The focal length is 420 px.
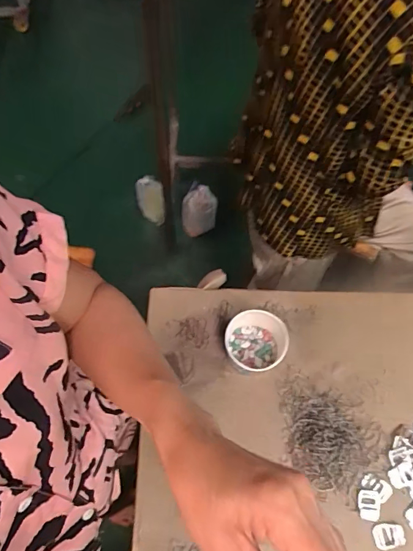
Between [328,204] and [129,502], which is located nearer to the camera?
[328,204]

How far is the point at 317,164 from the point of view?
0.70 metres

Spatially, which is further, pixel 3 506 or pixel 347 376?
pixel 347 376

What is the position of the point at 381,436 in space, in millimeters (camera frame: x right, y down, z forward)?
(269, 248, 638)

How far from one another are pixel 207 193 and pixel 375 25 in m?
1.07

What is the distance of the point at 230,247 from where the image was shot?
1.69 m

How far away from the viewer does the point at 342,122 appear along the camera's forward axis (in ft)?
2.03

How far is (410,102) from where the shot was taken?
0.53m

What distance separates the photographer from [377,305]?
2.378 feet

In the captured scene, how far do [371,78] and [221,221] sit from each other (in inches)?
43.53

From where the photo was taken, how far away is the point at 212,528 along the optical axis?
216 mm

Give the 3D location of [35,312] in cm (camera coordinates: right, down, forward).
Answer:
(-12.2, 2.6, 29.6)

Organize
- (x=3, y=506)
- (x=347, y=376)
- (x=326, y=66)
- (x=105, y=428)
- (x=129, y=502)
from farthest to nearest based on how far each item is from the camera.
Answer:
(x=129, y=502) → (x=347, y=376) → (x=326, y=66) → (x=105, y=428) → (x=3, y=506)

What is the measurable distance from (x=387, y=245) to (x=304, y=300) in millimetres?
367

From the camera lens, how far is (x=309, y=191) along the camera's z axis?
741 millimetres

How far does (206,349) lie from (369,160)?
0.39 metres

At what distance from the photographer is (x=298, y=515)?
0.20 meters

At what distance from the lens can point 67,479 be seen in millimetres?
370

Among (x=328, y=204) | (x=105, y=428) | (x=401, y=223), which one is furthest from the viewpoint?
(x=401, y=223)

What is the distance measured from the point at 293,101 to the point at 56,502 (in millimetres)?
614

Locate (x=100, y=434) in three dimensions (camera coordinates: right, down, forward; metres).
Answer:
(-0.125, 0.189, 0.491)

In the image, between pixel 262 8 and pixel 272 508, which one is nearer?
pixel 272 508

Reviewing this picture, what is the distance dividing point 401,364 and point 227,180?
3.173 feet
